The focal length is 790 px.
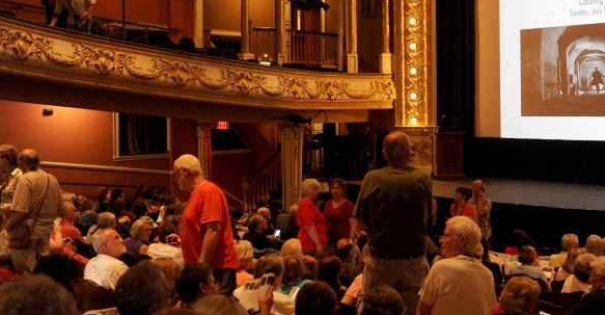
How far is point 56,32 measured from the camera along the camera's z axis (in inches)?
449

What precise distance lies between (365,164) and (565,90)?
4.40 metres

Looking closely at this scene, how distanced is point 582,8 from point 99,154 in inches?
381

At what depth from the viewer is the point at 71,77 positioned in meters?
11.7

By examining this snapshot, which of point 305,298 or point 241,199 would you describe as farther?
point 241,199

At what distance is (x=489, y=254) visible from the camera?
27.8 feet

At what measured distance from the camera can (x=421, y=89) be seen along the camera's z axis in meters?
16.7

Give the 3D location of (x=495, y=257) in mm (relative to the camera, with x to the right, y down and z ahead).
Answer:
(2115, 1095, 8506)

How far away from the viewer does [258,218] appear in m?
8.12

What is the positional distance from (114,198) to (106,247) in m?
6.91

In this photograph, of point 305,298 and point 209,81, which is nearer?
point 305,298

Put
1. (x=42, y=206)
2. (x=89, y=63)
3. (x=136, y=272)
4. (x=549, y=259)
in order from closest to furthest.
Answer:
(x=136, y=272) < (x=42, y=206) < (x=549, y=259) < (x=89, y=63)

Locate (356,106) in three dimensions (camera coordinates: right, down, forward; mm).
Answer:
(1136, -1065, 16558)

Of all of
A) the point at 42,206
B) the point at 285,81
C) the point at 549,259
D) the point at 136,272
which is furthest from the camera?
the point at 285,81

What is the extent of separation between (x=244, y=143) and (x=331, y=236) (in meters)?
12.2

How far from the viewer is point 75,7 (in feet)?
41.1

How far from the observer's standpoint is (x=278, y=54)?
16.7 metres

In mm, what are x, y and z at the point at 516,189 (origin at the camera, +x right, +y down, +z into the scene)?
(3861, 583, 13993)

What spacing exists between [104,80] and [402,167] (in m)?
8.70

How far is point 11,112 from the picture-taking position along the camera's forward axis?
14799 millimetres

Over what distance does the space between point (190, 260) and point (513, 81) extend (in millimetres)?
12165

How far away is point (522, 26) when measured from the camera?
15.5m

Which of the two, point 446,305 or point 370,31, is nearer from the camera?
point 446,305
